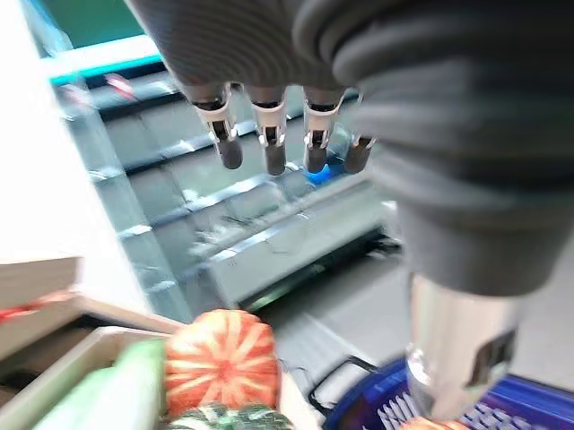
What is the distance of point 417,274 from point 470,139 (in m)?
0.04

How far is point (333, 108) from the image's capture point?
0.14 metres

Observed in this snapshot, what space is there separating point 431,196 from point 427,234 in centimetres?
1.1

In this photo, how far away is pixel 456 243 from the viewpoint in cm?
6.3

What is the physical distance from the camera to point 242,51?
0.07 meters

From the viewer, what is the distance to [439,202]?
0.192ft

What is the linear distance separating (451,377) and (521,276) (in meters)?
0.04

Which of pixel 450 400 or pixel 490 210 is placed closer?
pixel 490 210

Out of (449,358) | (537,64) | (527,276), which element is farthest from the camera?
(449,358)

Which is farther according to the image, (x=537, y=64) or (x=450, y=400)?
(x=450, y=400)

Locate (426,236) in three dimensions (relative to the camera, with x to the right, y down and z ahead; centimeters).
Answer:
(3.1, 0.1, 6.6)

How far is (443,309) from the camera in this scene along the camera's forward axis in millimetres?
80

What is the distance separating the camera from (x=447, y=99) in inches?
1.89

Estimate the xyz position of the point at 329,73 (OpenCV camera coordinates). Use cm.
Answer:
(1.0, -4.2, 7.5)

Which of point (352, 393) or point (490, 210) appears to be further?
point (352, 393)

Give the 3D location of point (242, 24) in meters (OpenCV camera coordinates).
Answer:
(-0.011, -0.046, 0.062)

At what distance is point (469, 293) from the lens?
2.70 inches

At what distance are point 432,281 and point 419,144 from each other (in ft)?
0.12

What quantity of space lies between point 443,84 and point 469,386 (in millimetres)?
90

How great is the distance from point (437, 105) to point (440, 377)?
8.3cm

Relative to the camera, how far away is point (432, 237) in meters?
0.07

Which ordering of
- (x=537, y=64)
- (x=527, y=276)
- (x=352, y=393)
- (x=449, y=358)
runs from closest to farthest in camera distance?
(x=537, y=64), (x=527, y=276), (x=449, y=358), (x=352, y=393)

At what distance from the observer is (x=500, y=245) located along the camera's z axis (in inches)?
2.29
